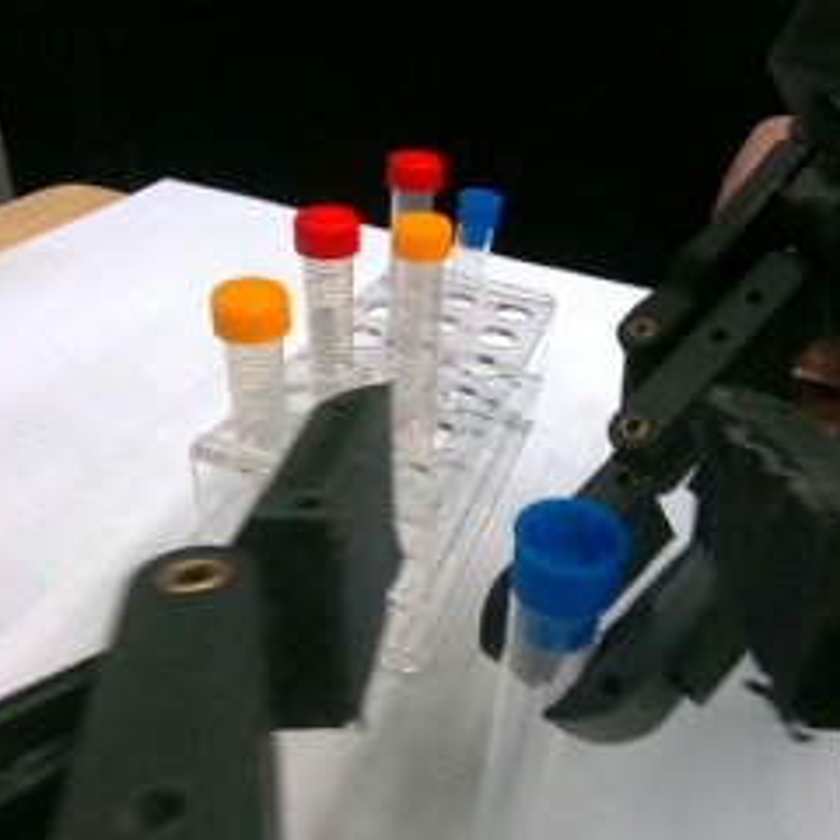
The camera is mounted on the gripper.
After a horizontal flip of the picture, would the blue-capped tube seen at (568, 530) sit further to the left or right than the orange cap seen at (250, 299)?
Left
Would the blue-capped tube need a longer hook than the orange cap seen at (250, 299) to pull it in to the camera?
No
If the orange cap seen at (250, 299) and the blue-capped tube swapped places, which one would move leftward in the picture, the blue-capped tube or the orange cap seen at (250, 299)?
The blue-capped tube
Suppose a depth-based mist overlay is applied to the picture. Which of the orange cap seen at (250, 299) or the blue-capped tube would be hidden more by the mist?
The orange cap
